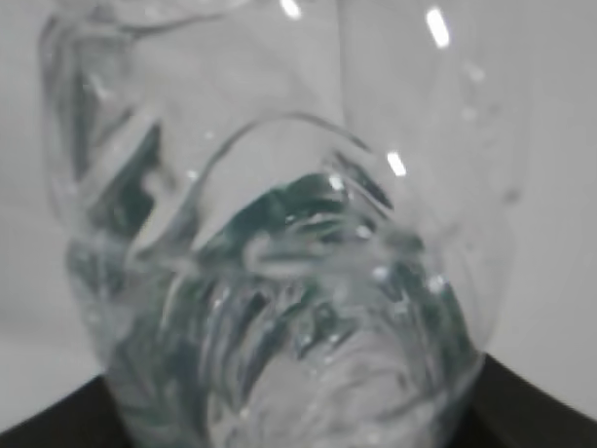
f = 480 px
When you look at this photo, can you tell me which of the two, the spot at pixel (x=568, y=361) or the spot at pixel (x=11, y=330), is positioned farther away from the camera that took it?
The spot at pixel (x=568, y=361)
Estimate the camera's range to the spot at pixel (x=596, y=152). Give it in inches. A rough figure will do.
16 in
Give an estimate of the distance between the spot at pixel (x=568, y=361) and the spot at pixel (x=11, y=330). Give it in inches. A rough figure will do.
17 in
The spot at pixel (x=105, y=397) vs the spot at pixel (x=33, y=119): is the first one nearer the camera? True or false?
True
